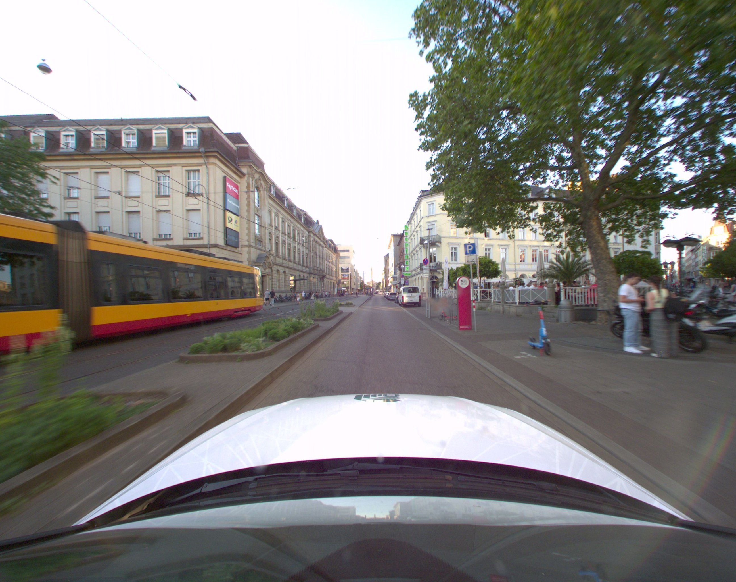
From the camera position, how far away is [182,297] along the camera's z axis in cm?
1114

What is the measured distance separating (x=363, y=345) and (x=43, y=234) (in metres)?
8.21

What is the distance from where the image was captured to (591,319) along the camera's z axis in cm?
1098

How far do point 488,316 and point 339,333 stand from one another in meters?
8.52

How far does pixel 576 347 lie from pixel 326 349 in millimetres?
6151

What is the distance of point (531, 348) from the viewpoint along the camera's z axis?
22.3 feet

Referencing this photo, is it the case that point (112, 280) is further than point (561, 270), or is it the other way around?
point (561, 270)

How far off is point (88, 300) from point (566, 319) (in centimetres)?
1562

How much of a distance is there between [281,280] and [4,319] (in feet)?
143

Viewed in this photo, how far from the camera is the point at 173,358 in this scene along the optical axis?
6141mm

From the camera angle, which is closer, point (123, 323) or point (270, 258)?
point (123, 323)

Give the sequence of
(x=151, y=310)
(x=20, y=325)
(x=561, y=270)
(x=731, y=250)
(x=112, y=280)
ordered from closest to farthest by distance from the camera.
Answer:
1. (x=20, y=325)
2. (x=112, y=280)
3. (x=151, y=310)
4. (x=561, y=270)
5. (x=731, y=250)

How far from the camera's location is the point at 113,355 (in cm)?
665

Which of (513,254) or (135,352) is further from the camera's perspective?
(513,254)

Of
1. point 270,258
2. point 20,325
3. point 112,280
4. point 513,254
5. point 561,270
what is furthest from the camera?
point 513,254

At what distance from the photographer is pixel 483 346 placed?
728 centimetres

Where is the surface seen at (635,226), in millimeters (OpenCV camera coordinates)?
(14420, -3390, 15116)

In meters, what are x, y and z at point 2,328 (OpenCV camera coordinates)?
(-7.80, 0.82, 5.80)

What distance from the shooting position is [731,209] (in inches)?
533

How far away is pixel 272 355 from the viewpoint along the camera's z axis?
19.1 ft

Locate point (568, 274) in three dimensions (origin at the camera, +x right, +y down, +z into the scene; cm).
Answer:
(1402, -102, 1971)

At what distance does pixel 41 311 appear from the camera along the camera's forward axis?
6486 mm

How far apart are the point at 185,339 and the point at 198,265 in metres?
4.73
